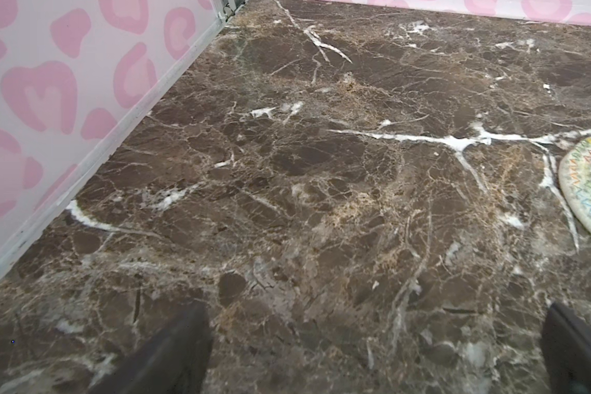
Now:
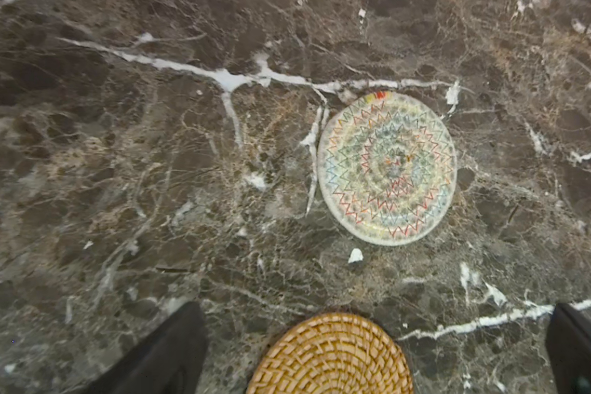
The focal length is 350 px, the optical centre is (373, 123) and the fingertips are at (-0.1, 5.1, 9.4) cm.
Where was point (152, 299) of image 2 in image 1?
[449, 344]
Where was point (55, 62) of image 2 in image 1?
[327, 144]
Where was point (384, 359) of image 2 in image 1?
out of view
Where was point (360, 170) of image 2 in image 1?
out of view
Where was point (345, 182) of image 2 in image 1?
out of view
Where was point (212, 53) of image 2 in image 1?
[437, 126]
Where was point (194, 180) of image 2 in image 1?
[454, 223]
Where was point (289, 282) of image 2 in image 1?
out of view
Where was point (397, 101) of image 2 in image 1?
out of view
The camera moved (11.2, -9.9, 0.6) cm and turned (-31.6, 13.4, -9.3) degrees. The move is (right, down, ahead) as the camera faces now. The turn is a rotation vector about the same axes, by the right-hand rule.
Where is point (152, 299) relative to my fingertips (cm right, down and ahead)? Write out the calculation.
Match in image 1: (449, 344)
Lens distortion: small
Without the rotation = (449, 344) rotated by (31.6, -13.4, 9.3) degrees = (343, 127)
Shift in x = 343 - 152 = 191 px
Pixels from centre = 343 - 373 = -30 px
Depth = (focal length * move right - pixels from centre * move ahead) / shift = (350 * 11.2 - (-30) * 0.6) / 191 = (3920 - (-18)) / 191 = 3938 / 191 = 20.6 cm
Right of the camera ~ -13.0 cm
Down from the camera ~ 9.8 cm
Offset = (right, down, depth) - fingertips = (-13.0, 9.8, 20.6) - (-0.1, 5.1, 9.4) = (-12.9, 4.7, 11.2) cm
Is that point where the fingertips would close? no
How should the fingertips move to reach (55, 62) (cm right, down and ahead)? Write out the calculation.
Match in image 1: (327, 144)
Lens distortion: small
Without the rotation = (327, 144) rotated by (31.6, -13.4, 9.3) degrees = (239, -89)
Shift in x = 239 - 55 = 184 px
Pixels from centre = 239 - 373 = -134 px
Depth = (focal length * move right - pixels from centre * move ahead) / shift = (350 * 11.2 - (-134) * 0.6) / 184 = (3920 - (-80.4)) / 184 = 4000.4 / 184 = 21.7 cm
Right of the camera ~ -19.7 cm
Down from the camera ~ -3.5 cm
Offset = (right, down, depth) - fingertips = (-19.7, -3.5, 21.7) - (-0.1, 5.1, 9.4) = (-19.6, -8.6, 12.3) cm
Is that point where the fingertips would close? no
